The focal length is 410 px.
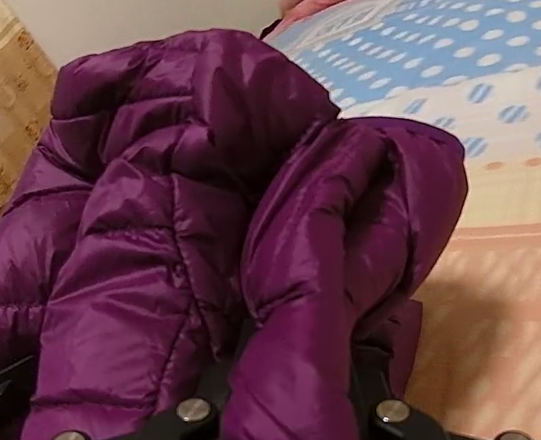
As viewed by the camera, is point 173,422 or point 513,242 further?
point 513,242

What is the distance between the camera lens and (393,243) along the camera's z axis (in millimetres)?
132

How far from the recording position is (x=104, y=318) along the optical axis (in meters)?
0.129

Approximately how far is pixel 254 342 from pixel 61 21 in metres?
1.983

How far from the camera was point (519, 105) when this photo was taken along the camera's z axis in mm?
310

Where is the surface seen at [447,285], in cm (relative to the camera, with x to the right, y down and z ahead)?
(10.6, 3.9, 22.8)

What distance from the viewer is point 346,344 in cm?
10.0

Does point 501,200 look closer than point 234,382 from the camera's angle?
No

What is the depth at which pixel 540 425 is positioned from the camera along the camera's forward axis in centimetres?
13.4

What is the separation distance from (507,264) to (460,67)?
30.1 centimetres

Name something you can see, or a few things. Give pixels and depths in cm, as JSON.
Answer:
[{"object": "jacket", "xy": [165, 208], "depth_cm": 14.9}]

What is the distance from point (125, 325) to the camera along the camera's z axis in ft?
0.420

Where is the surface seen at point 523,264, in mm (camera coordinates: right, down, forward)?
(147, 25, 205)

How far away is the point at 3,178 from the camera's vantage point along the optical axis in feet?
4.412

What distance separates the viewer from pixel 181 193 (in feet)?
0.496

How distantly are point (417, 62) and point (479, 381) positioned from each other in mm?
441

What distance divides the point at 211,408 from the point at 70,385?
0.060 metres

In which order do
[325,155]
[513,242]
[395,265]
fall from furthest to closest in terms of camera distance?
[513,242] → [325,155] → [395,265]
